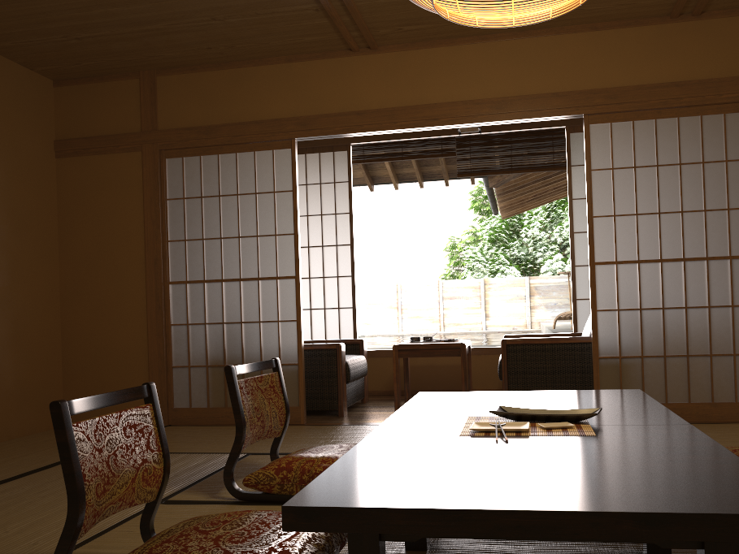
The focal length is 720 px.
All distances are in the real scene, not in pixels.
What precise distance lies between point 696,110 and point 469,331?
8024 mm

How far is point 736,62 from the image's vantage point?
4363 mm

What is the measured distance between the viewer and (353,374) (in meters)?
5.34

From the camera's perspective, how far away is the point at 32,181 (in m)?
5.04

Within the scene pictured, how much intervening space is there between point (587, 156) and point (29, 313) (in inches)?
151

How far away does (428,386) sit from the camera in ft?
20.8

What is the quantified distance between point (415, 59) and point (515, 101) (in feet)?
2.36

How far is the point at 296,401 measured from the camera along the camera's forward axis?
7732mm

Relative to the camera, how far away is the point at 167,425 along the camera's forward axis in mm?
5036

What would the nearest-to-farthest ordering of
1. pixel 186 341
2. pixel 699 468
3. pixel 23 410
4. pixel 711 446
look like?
pixel 699 468
pixel 711 446
pixel 23 410
pixel 186 341

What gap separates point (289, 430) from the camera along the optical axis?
4630 millimetres

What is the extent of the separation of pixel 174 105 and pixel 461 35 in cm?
203

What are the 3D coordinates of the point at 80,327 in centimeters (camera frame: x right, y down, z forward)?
(-207, 37, 520)

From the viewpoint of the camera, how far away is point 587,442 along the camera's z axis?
198 centimetres

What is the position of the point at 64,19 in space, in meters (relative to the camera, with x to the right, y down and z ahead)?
(-1.77, -1.49, 4.27)

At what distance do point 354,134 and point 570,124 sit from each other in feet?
7.42

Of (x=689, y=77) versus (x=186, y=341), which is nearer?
(x=689, y=77)

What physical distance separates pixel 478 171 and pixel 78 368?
3.64 m

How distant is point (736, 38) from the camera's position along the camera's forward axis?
4.37m

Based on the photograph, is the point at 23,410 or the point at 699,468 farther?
the point at 23,410

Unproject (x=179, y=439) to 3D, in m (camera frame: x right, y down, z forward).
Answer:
(-1.17, 1.00, 4.42)

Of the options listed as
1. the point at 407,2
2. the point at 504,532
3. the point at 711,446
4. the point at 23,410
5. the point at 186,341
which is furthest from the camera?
the point at 186,341

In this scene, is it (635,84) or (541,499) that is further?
(635,84)
